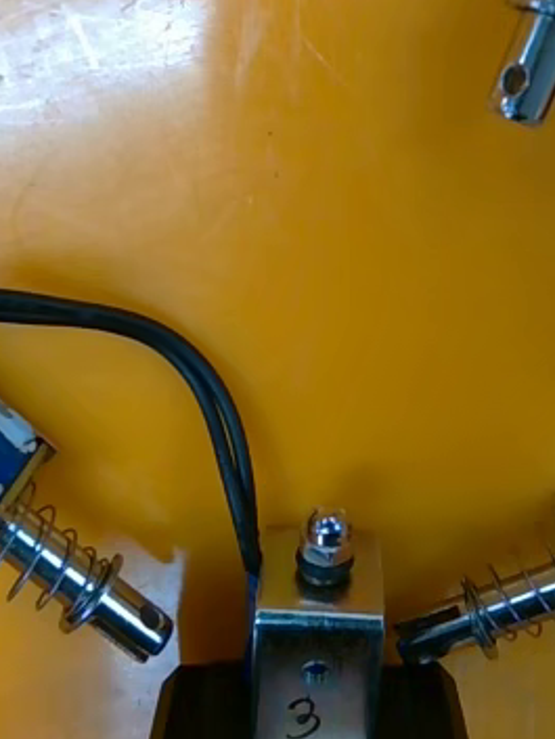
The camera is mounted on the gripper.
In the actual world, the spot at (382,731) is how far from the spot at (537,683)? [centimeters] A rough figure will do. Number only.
3
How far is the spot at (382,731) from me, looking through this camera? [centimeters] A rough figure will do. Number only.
9
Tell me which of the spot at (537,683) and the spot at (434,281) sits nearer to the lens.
spot at (434,281)
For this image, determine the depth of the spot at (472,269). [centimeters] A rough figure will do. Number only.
9
